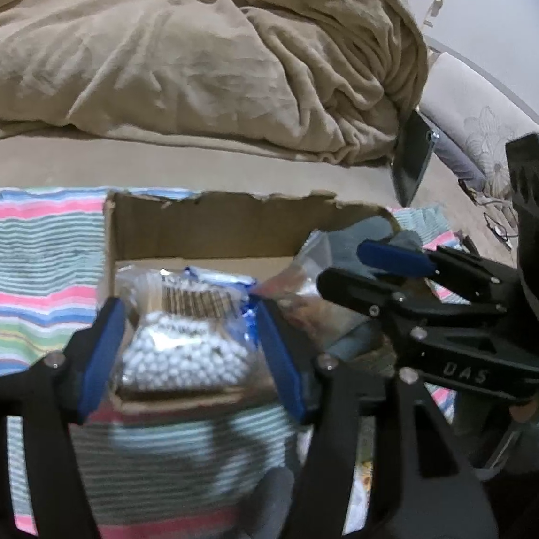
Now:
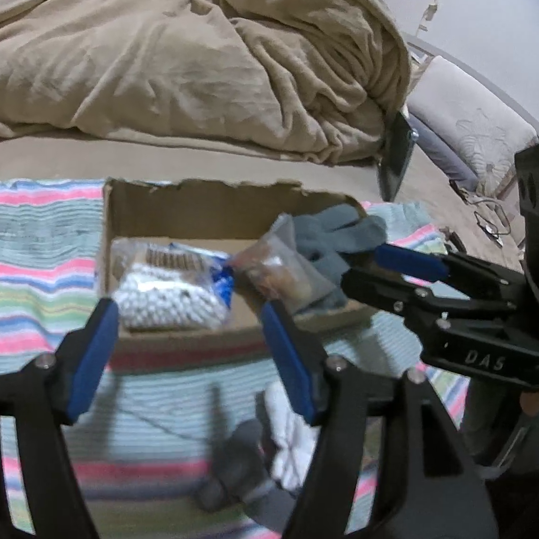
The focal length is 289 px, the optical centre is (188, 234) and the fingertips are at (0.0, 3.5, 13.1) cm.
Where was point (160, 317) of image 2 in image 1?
[184, 380]
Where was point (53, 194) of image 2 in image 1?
[44, 206]
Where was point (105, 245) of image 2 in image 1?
[108, 271]
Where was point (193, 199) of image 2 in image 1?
[213, 214]
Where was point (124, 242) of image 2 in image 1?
[131, 270]
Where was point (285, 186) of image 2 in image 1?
[318, 198]
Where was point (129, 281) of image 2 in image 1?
[144, 337]
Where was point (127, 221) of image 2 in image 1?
[134, 241]
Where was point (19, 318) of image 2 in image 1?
[8, 361]
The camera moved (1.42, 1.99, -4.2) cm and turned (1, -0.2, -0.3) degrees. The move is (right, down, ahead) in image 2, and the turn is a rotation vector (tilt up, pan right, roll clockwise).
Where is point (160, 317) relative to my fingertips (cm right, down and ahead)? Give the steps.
Match in image 1: (184, 380)
Lens distortion: too large to triangulate
Estimated depth ≈ 15.7 cm
Right of the camera ≈ -1.6 cm
Down from the camera ≈ 4.7 cm
From the fingertips = (right, down, depth) - fingertips = (-1.6, 4.7, 15.7) - (0.0, 3.5, 13.1) = (-1.6, 1.2, 2.6) cm
Would the fingertips close on that exact spot? no
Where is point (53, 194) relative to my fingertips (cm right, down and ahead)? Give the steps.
Match in image 1: (44, 206)
Lens distortion: too large to triangulate
Estimated depth ≈ 27.2 cm
Right of the camera ≈ -13.9 cm
Down from the camera ≈ -4.1 cm
From the fingertips = (right, down, depth) - fingertips = (-13.9, -4.1, 27.2) - (0.0, 3.5, 13.1) = (-13.9, -7.6, 14.1) cm
Would the fingertips close on that exact spot? no
